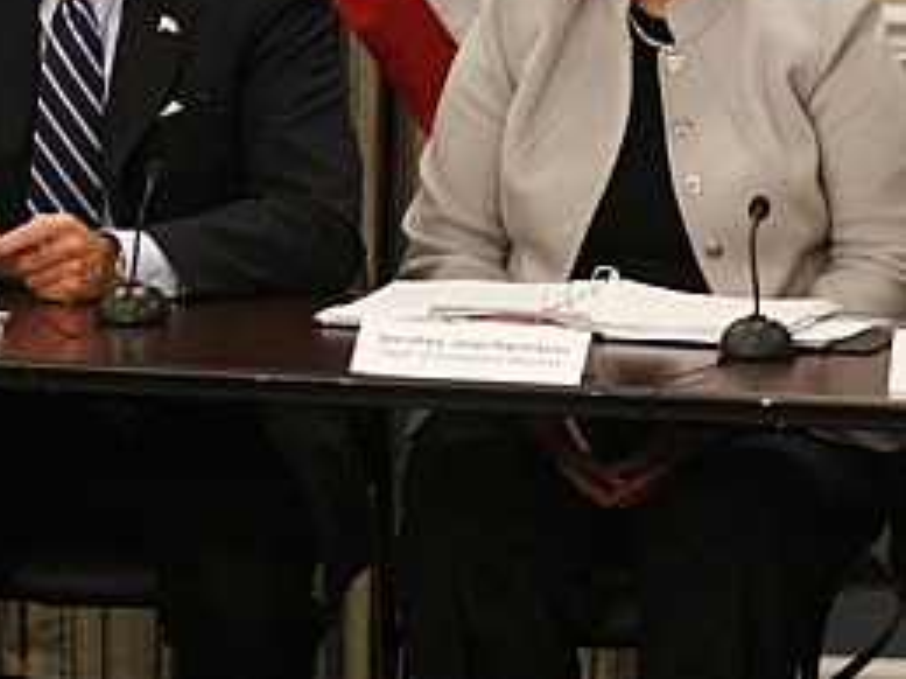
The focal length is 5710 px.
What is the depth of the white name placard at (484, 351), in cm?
664.6
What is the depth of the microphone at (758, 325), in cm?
679.4
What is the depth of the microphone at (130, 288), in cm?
728.3
